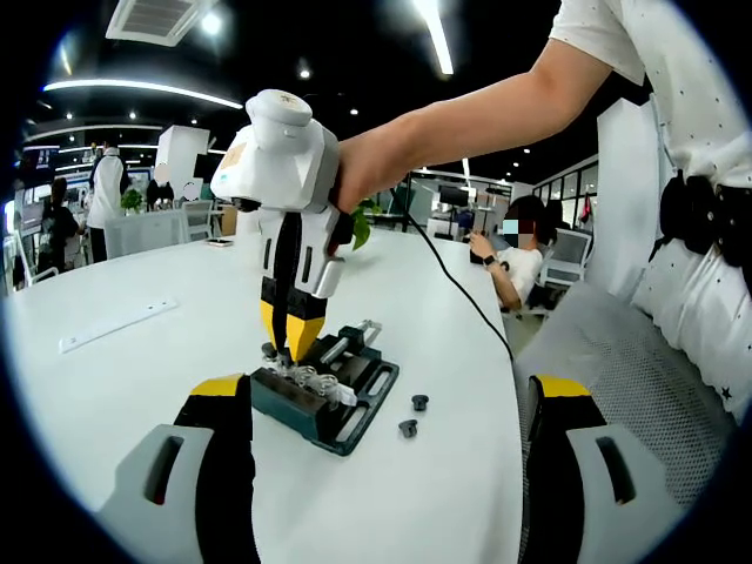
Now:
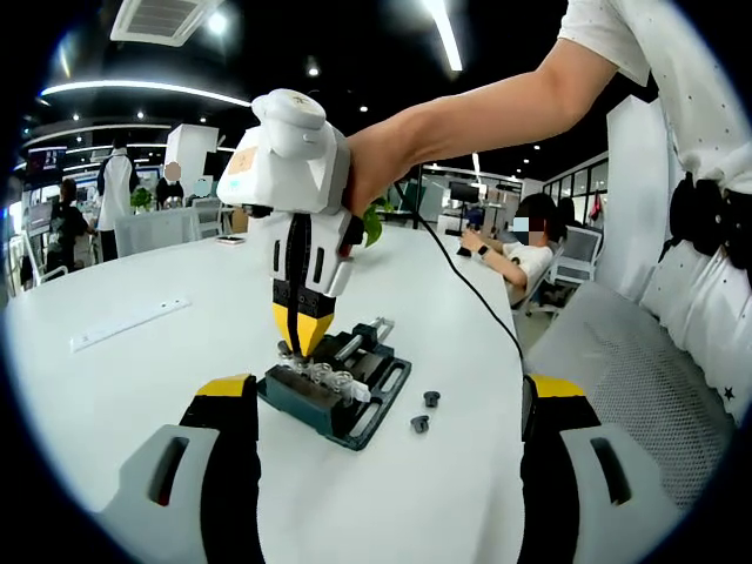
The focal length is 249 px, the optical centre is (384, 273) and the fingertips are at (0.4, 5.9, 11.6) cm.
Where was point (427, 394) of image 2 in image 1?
[415, 397]
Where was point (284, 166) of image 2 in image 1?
[272, 161]
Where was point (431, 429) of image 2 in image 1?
[420, 433]
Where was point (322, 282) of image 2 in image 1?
[310, 282]
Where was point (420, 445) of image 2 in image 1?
[409, 450]
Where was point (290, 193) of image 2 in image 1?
[277, 188]
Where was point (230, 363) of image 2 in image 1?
[217, 365]
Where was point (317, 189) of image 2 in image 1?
[301, 184]
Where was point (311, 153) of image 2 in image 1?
[294, 147]
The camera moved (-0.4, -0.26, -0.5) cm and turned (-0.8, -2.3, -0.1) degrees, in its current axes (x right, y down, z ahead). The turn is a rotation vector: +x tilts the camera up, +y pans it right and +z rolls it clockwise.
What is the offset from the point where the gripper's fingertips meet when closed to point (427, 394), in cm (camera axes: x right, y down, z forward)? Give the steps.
In image 1: (415, 397)
Lens distortion: small
Without the rotation = (415, 397) rotated by (0.8, 2.3, 0.1) degrees = (425, 393)
Disparity in x = 425 - 427 = -2 px, too small to triangulate
Depth by eye ≈ 25.6 cm
Right of the camera ≈ 4.9 cm
Down from the camera ≈ 13.7 cm
Offset = (right, down, depth) - fingertips = (4.9, 13.7, 25.6) - (0.4, 5.9, 11.6) = (4.5, 7.8, 14.0) cm
Between the fingers? no
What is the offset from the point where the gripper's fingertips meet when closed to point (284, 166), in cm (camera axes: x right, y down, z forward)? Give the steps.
In image 1: (272, 161)
Lens distortion: too large to triangulate
Depth by eye ≈ 12.2 cm
Right of the camera ≈ -5.5 cm
Down from the camera ≈ -6.0 cm
Offset = (right, down, depth) - fingertips = (-5.5, -6.0, 12.2) - (0.4, 5.9, 11.6) = (-5.9, -11.9, 0.6) cm
Between the fingers? no
